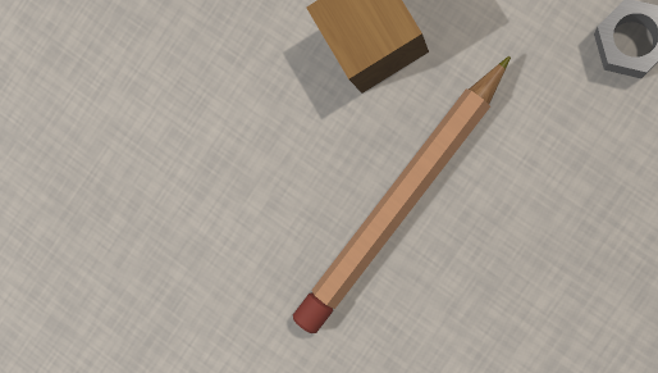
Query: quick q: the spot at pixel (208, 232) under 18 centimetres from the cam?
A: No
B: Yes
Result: A: No
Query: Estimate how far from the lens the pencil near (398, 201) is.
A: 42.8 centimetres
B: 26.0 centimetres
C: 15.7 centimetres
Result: B: 26.0 centimetres
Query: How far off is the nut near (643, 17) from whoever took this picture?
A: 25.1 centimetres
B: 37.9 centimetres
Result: A: 25.1 centimetres
